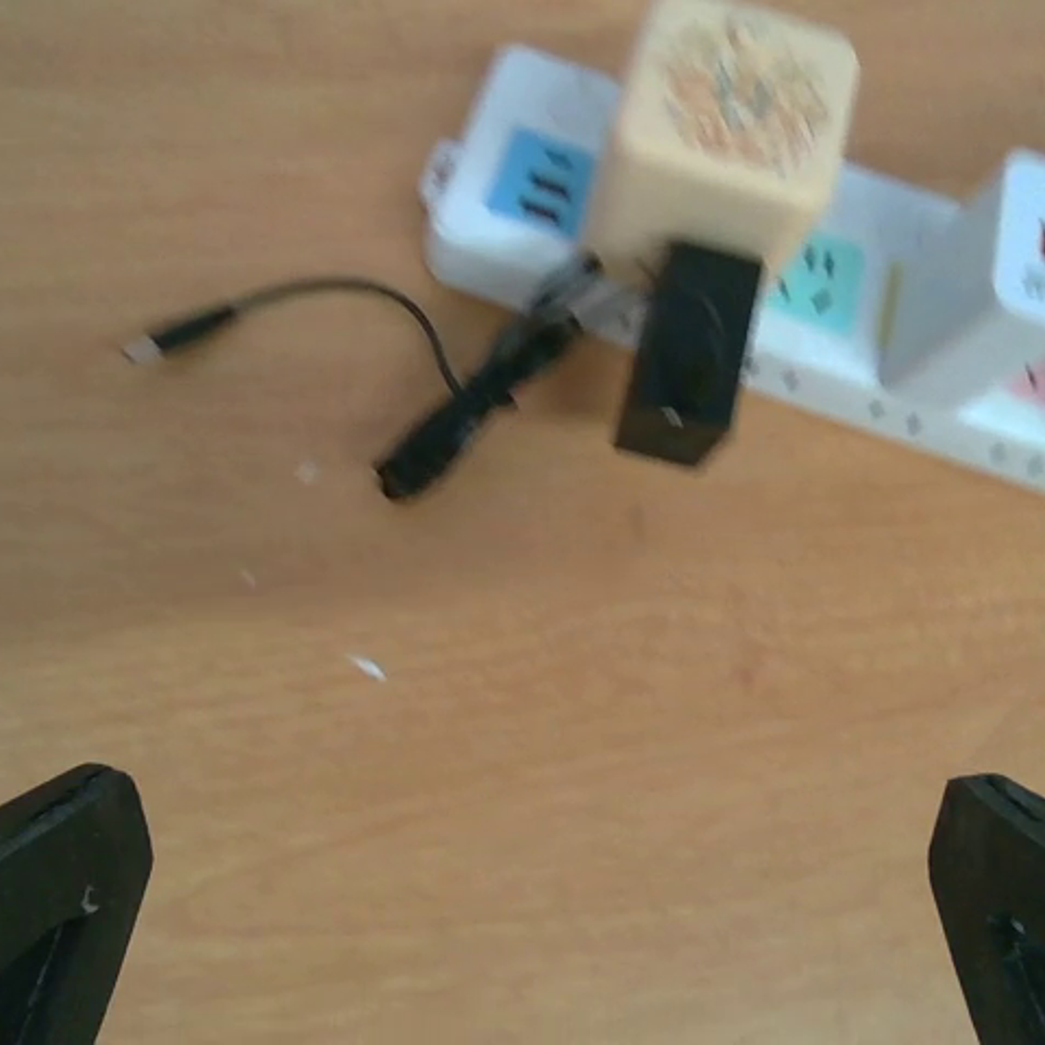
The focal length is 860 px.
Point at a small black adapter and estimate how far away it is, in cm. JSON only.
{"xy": [684, 379], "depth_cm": 20.4}
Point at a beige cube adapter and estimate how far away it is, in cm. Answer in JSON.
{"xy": [732, 120], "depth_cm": 20.0}
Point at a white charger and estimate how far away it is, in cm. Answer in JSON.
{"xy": [1000, 288], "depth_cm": 20.9}
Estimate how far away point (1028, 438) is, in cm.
26.2
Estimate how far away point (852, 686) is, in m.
0.26
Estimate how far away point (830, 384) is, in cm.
26.4
